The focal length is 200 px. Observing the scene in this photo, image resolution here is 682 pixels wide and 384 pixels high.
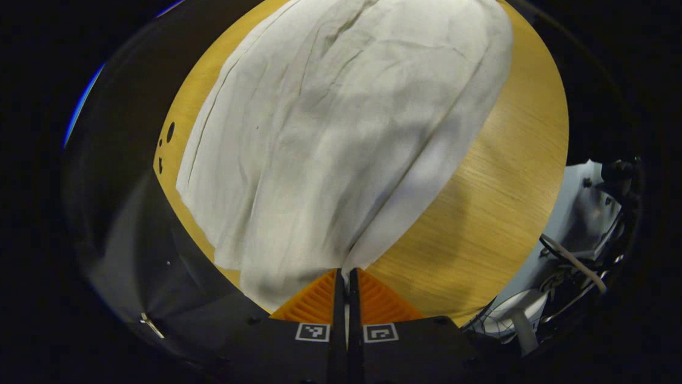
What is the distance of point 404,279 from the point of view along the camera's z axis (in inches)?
5.26

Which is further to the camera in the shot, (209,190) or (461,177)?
(209,190)

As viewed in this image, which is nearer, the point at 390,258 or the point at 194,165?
the point at 390,258

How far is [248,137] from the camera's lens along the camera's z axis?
183 mm

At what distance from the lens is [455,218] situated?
11.9 cm

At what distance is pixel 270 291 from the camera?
0.522 ft

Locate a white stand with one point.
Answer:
(526,332)

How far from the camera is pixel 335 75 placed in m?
0.143

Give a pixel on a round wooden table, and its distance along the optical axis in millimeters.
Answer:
(496,196), 107 millimeters

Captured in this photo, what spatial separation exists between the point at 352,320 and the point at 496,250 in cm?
12.0

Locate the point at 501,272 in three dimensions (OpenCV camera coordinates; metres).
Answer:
(0.130, 0.076, 0.104)

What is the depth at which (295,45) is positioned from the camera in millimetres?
159

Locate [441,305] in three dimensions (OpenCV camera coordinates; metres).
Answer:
(0.084, 0.111, 0.122)

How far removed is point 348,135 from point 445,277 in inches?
5.80

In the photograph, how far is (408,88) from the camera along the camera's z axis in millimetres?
122

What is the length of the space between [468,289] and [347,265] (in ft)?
0.345

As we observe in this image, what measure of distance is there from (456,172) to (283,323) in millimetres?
145

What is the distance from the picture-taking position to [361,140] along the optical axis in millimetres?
138
